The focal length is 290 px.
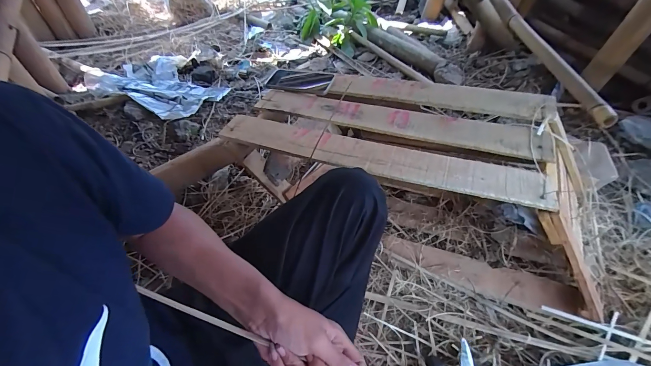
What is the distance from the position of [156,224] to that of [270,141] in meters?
0.300

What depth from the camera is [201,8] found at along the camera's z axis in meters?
1.528

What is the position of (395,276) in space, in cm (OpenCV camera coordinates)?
(15.8, 21.2, 66.7)

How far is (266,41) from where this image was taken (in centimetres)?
148.6

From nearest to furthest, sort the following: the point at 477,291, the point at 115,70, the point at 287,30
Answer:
1. the point at 477,291
2. the point at 115,70
3. the point at 287,30

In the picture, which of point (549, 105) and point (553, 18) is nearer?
point (549, 105)

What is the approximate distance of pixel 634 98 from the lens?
1.046 m

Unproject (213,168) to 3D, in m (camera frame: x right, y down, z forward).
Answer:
(-0.341, -0.043, 0.895)

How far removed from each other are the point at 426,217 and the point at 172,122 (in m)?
0.899

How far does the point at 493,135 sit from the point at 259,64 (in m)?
1.140

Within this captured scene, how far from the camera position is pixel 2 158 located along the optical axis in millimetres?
169

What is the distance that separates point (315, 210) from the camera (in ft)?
1.226

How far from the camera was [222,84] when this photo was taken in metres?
1.280

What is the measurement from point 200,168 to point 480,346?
82.8 cm

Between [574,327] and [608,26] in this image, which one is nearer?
[574,327]

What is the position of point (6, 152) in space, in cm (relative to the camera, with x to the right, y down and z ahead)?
(-18.5, -1.8, 17.1)

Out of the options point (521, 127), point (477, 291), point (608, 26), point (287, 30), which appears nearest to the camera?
point (521, 127)

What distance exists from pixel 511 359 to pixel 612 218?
0.498 metres

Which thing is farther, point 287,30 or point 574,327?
point 287,30

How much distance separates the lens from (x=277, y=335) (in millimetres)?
303

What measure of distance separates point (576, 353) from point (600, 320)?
0.255 feet

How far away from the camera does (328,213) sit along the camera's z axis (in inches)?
14.50

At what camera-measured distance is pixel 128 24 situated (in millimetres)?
1451
